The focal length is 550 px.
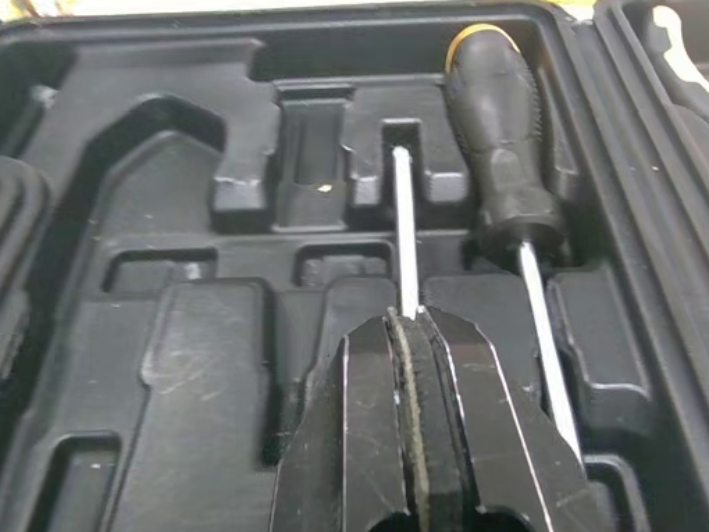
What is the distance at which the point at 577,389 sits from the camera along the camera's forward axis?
0.312ft

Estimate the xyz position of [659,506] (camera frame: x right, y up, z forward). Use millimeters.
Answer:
(49, -39, 86)

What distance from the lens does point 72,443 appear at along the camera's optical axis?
0.351 feet

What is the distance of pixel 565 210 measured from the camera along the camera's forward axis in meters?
0.122

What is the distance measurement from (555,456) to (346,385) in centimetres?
2.8

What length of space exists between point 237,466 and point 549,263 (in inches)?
3.04

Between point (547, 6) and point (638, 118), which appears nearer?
point (638, 118)

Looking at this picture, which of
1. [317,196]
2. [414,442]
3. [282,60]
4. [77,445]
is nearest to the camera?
[414,442]

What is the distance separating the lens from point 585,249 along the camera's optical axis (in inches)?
4.54

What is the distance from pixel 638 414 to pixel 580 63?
0.091 meters

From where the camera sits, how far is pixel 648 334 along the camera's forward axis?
0.314 ft

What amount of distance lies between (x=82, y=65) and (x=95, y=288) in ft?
0.253

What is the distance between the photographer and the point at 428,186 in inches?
5.20

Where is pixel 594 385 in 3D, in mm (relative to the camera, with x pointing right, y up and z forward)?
(42, -21, 94)

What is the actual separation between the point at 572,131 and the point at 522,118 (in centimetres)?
1.2

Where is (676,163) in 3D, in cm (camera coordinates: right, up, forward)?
(6.9, 2.2, 11.5)

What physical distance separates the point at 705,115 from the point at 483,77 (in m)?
0.054

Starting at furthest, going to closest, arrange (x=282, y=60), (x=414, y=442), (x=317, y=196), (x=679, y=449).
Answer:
(x=282, y=60) > (x=317, y=196) > (x=679, y=449) > (x=414, y=442)

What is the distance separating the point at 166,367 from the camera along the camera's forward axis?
10.2 centimetres

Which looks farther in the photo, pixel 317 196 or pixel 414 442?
pixel 317 196

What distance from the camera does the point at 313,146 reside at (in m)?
0.153

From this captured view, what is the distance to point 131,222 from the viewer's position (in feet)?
0.460

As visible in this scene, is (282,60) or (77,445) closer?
(77,445)
